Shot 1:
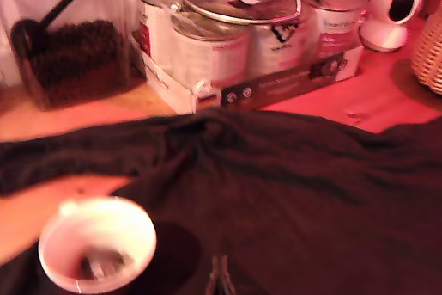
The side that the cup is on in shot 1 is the left.
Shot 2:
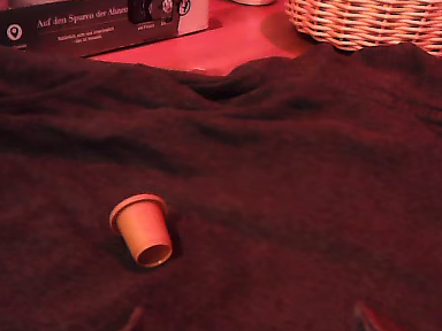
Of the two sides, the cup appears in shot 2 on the left.
